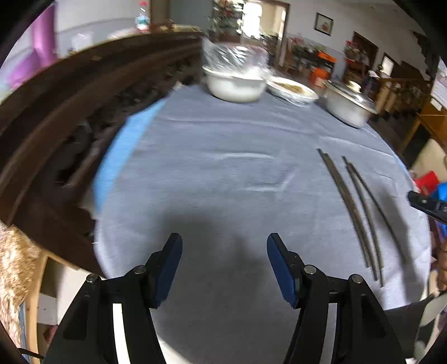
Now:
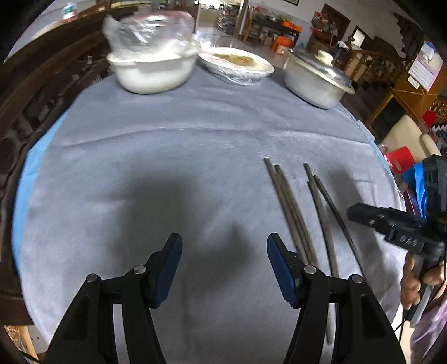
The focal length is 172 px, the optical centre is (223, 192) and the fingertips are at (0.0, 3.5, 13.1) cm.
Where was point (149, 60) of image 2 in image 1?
[242, 77]
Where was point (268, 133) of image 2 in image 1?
[318, 136]
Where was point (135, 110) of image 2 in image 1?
[228, 110]
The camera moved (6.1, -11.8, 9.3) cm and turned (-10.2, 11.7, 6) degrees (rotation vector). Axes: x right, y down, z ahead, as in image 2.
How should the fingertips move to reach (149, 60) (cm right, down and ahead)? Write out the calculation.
In image 1: (242, 77)
Lens distortion: too large to triangulate
Estimated depth ~ 18.7 cm
Right of the camera ~ -11.3 cm
Down from the camera ~ -20.1 cm
From the fingertips = (right, down, depth) - fingertips = (-11.3, -20.1, 18.7) - (0.0, 3.5, 13.1) = (-11.3, -23.6, 5.6) cm
Between the fingers? no
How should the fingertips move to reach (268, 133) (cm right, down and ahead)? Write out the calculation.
In image 1: (318, 136)
Lens distortion: too large to triangulate
Estimated depth ~ 25.9 cm
Right of the camera ~ 7.4 cm
Down from the camera ~ -9.4 cm
From the fingertips = (right, down, depth) - fingertips = (7.4, -9.4, 25.9) - (0.0, 3.5, 13.1) = (7.4, -12.9, 12.8) cm
Between the fingers? no
